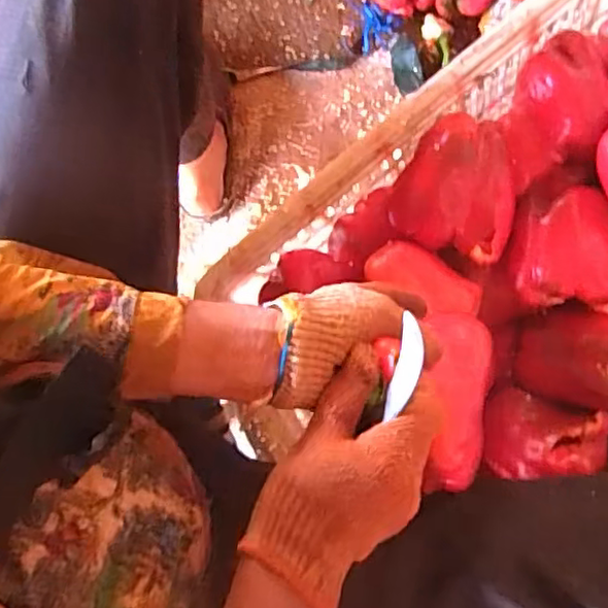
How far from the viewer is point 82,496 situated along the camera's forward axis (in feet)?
1.18

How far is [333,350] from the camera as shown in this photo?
39.5 centimetres

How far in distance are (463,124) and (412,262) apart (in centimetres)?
12.8

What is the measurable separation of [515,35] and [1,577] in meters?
0.51

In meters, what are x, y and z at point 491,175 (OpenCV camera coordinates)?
(0.163, -0.112, 0.541)

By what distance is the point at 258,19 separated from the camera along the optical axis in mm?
905

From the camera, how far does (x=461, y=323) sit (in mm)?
485

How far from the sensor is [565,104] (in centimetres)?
54.5

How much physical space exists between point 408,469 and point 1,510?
0.21 metres

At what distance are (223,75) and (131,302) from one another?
1.838 feet

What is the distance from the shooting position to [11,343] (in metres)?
0.36

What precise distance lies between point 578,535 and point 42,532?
1.064ft

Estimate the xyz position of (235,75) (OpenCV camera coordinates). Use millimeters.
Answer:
(-87, -311, 872)

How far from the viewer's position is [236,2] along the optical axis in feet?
2.98

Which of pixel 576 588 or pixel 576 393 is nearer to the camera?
pixel 576 588

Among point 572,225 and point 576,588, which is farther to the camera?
point 572,225

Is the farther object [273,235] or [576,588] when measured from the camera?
[273,235]

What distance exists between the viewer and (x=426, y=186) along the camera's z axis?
0.56m

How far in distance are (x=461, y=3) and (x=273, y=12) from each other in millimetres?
264

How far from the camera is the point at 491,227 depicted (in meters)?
0.54

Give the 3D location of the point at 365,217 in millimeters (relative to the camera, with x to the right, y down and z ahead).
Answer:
(60, -83, 602)
